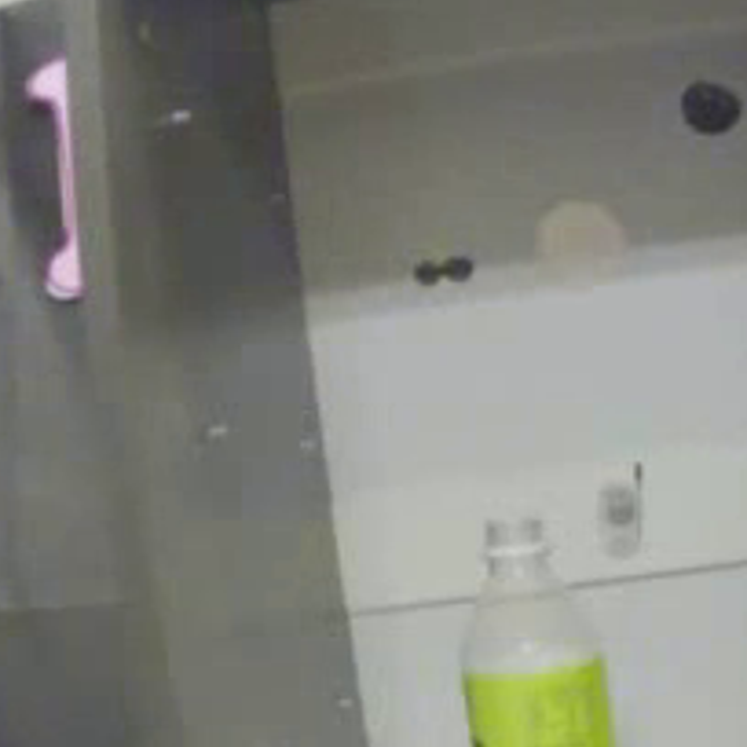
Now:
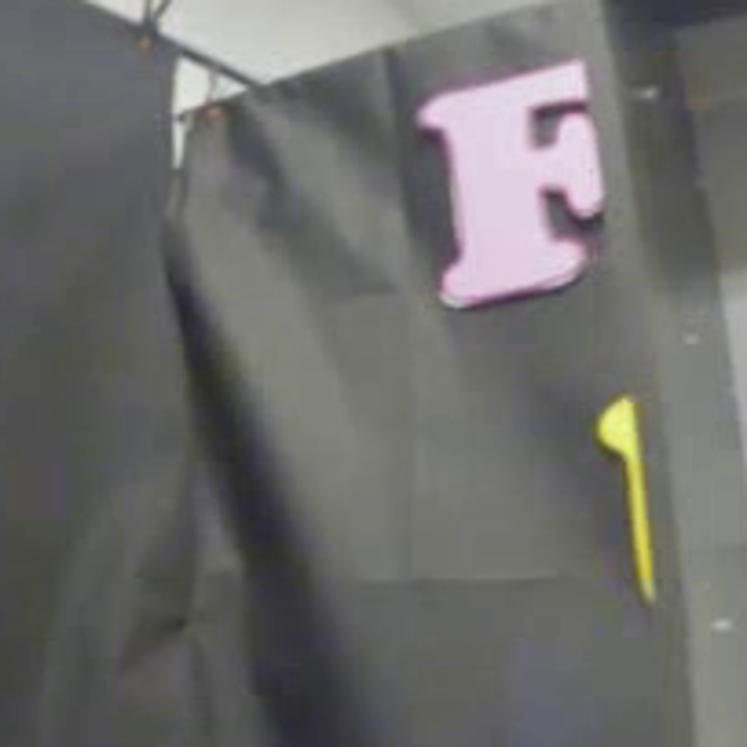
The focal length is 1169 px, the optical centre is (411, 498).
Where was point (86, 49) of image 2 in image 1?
out of view
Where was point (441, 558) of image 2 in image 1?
[47, 579]
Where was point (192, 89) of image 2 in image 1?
out of view
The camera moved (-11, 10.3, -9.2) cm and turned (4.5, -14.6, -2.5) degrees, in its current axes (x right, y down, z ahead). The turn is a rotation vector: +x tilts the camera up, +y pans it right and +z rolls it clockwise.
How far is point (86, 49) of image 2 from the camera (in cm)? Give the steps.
Match in image 1: out of view, so can't triangulate
Depth by eye ≈ 147.0 cm
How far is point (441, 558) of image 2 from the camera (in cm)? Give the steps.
Match in image 1: (47, 579)
Lens distortion: too large to triangulate
Depth by eye ≈ 127.1 cm
